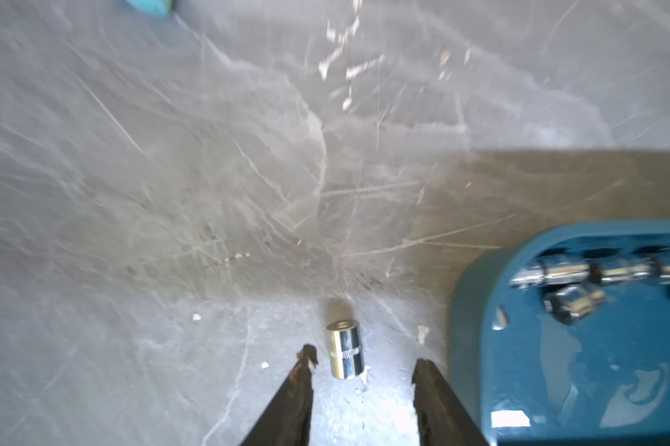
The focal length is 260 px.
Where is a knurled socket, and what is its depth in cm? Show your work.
Location: (347, 359)
Opposite edges: (329, 351), (361, 347)
Span in pixels = √((361 − 329)² + (351 − 347)²) = 32 px
Physical span ≈ 1.8 cm
Depth = focal length × physical span ÷ span in pixels = 260 × 1.8 ÷ 32 = 14.6 cm
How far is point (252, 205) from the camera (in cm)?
16.6
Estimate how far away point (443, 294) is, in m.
0.169
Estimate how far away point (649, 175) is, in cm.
18.3
